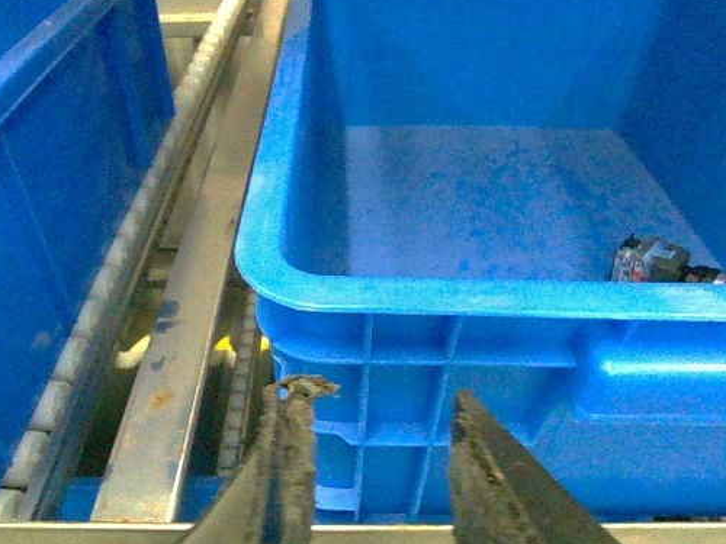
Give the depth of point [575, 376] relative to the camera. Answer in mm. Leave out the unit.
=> 185
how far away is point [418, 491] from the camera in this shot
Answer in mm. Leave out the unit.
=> 253
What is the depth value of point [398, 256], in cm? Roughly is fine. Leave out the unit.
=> 45
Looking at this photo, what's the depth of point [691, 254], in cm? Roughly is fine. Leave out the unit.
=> 45
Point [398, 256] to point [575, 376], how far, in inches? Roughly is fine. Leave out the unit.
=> 11
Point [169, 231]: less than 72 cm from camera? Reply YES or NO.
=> YES.
